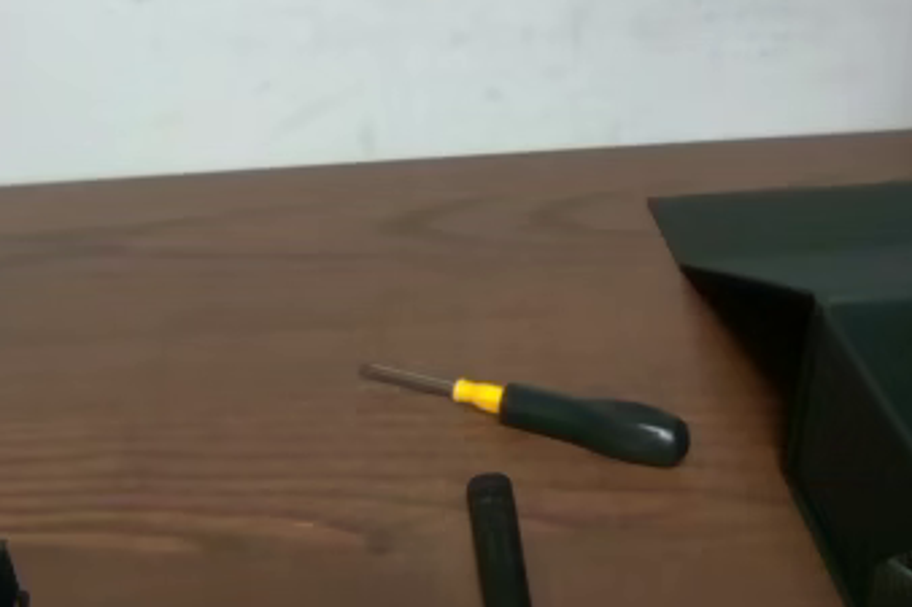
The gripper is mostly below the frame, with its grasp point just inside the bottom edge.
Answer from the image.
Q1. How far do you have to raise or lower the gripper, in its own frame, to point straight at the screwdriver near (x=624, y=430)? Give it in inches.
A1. 5.1 down

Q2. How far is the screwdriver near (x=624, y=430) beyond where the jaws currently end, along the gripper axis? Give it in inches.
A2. 8.4

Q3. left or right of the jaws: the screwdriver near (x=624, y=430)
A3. right

